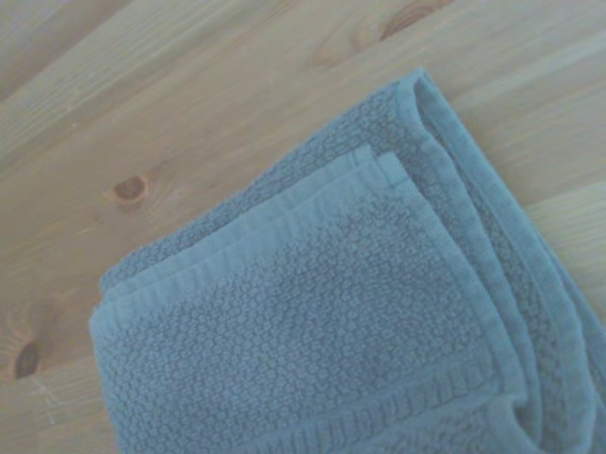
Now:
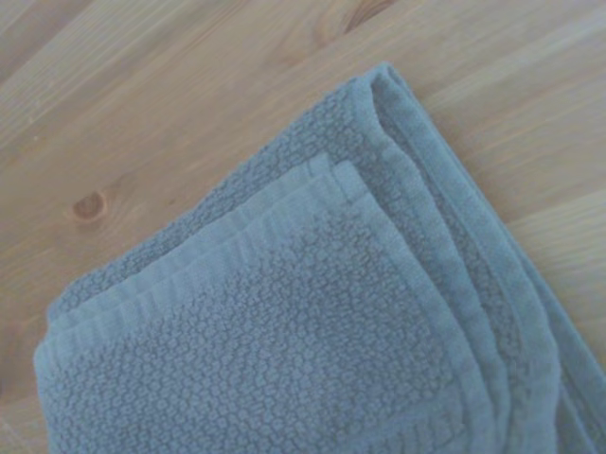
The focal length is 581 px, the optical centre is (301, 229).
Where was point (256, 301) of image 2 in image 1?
[303, 270]
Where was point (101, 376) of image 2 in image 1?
[160, 335]
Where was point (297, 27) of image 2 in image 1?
[336, 33]
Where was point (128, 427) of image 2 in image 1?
[184, 379]
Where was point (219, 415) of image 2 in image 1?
[268, 367]
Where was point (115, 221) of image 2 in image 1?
[157, 203]
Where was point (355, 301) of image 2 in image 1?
[395, 270]
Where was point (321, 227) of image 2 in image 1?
[366, 207]
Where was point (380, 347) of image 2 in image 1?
[416, 308]
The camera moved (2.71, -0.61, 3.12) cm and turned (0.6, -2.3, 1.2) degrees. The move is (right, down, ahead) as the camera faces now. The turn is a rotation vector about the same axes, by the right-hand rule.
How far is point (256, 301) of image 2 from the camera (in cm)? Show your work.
Match in image 1: (303, 270)
Lens distortion: small
Corrected for the turn = (303, 270) rotated by (-0.6, 2.3, -1.2) degrees = (327, 276)
Disparity in x = 327 − 256 = 71 px
Pixels from centre = 327 − 301 = 26 px
Depth = (focal length × move right − pixels from centre × move ahead) ÷ disparity = (581 × 2.71 − 26 × 3.12) ÷ 71 = (1574.51 − 81.12) ÷ 71 = 1493.39 ÷ 71 = 21.0 cm
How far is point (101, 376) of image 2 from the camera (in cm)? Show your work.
Match in image 1: (160, 335)
Lens distortion: small
Corrected for the turn = (160, 335) rotated by (-0.6, 2.3, -1.2) degrees = (187, 343)
Disparity in x = 187 − 101 = 86 px
Pixels from centre = 187 − 301 = -114 px
Depth = (focal length × move right − pixels from centre × move ahead) ÷ disparity = (581 × 2.71 − (-114) × 3.12) ÷ 86 = (1574.51 − (-355.68)) ÷ 86 = 1930.19 ÷ 86 = 22.4 cm
